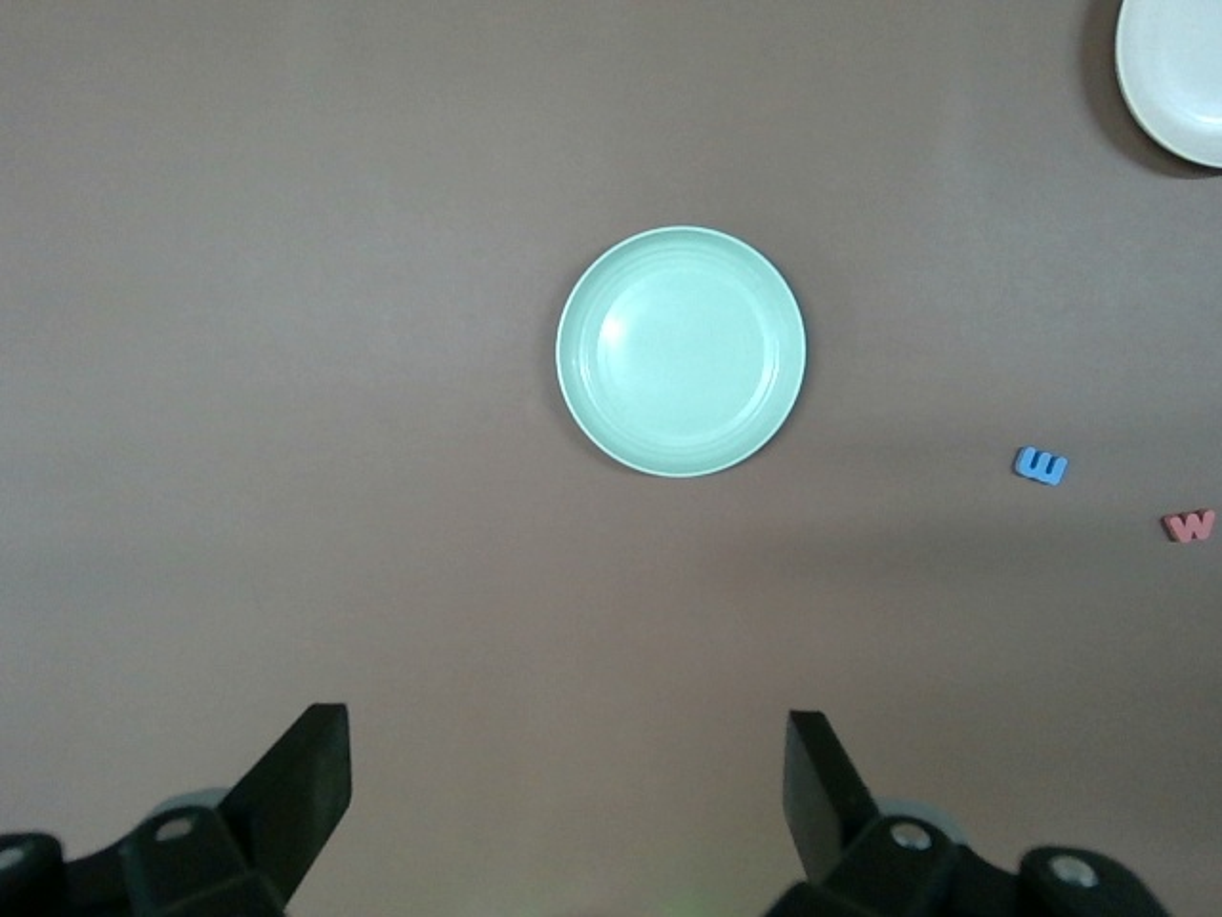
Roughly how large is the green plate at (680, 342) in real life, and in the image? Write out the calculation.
Actual span ≈ 19.9 cm
Edges: (680, 228), (680, 476)
Span in the image = 476 − 228 = 248 px
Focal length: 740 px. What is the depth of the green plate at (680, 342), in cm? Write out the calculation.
Depth = focal length × actual span ÷ span in the image = 740 × 19.9 ÷ 248 = 59.4 cm
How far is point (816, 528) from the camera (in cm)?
63.7
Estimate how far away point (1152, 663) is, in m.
0.643
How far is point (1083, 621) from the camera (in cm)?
64.0
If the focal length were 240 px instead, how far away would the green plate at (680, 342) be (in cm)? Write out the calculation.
Depth = focal length × actual span ÷ span in the image = 240 × 19.9 ÷ 248 = 19.3 cm
